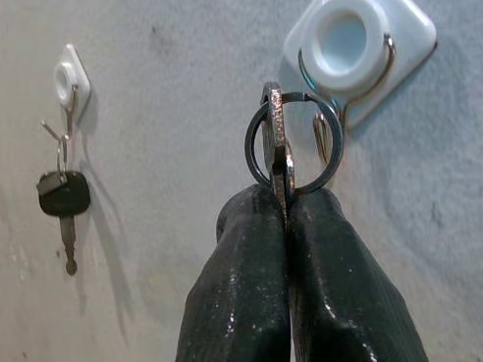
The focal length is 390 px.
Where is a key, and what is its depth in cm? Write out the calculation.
Position in the image: (62, 189)
Edges: (61, 171), (74, 273)
Span in the image = sqrt((74 - 61)**2 + (273 - 171)**2) = 103 px
True span ~ 7.8 cm
Distance = focal length * true span / span in the image = 390 * 7.8 / 103 = 29.5 cm
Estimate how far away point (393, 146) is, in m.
0.128
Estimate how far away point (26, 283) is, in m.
0.443
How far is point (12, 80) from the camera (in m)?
0.361
